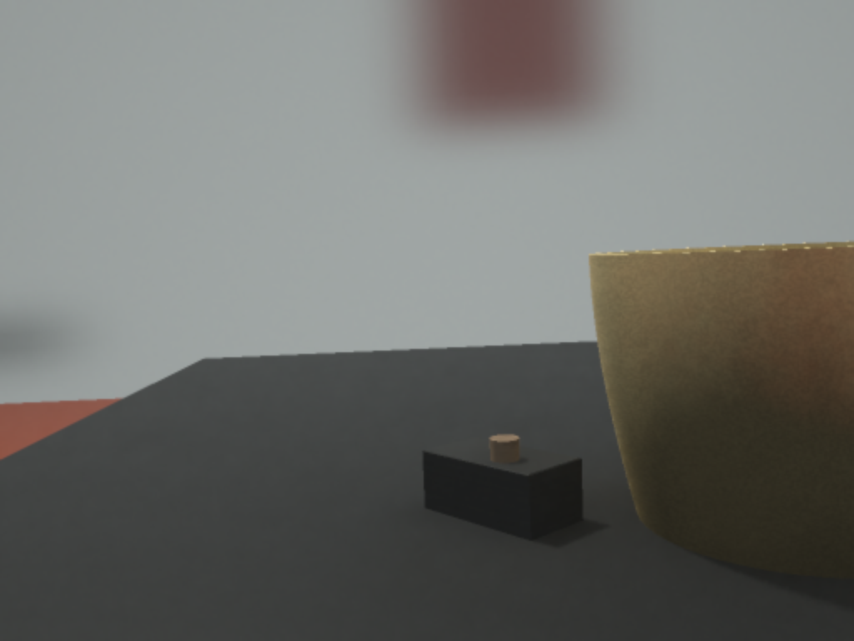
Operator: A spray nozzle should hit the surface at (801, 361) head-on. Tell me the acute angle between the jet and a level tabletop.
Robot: 7°
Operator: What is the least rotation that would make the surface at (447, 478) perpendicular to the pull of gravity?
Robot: 90°
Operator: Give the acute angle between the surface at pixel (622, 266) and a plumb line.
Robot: 2°
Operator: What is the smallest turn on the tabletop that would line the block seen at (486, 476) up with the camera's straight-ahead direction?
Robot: 41°
